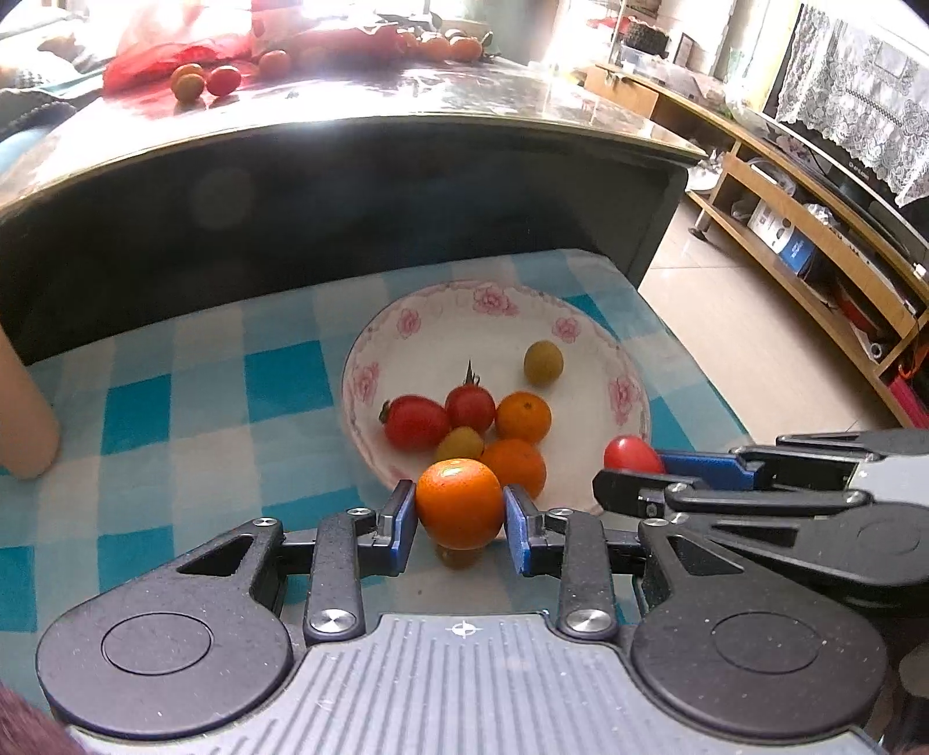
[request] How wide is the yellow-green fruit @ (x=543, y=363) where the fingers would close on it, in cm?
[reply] 2.6
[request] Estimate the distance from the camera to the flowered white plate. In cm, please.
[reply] 28.6
